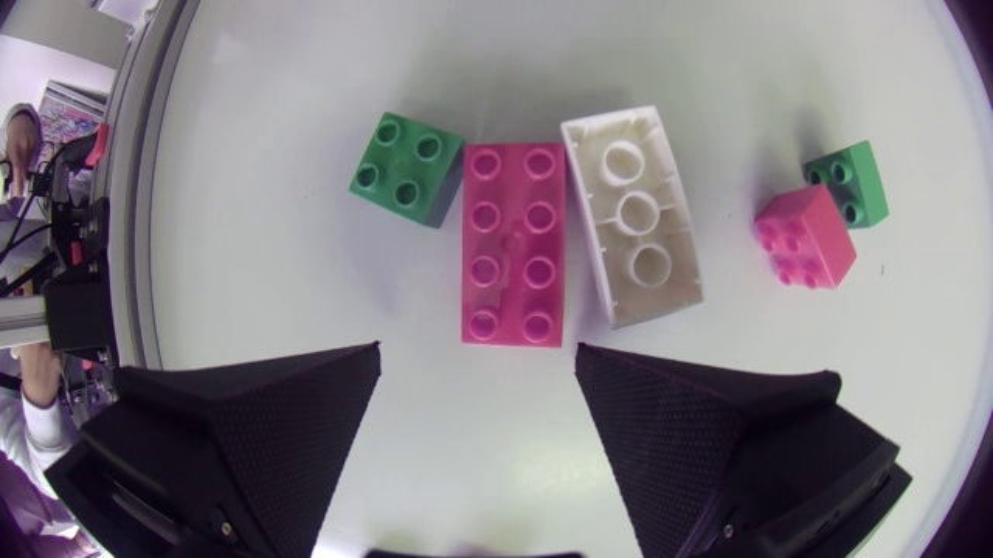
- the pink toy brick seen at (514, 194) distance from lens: 10.3 cm
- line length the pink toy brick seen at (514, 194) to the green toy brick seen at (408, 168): 3.6 cm
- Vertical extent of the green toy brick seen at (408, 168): 2.2 cm
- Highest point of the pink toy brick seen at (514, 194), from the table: 2.3 cm
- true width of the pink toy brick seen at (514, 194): 3.0 cm
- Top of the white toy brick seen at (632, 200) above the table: 2.2 cm
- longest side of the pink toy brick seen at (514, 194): 6.0 cm
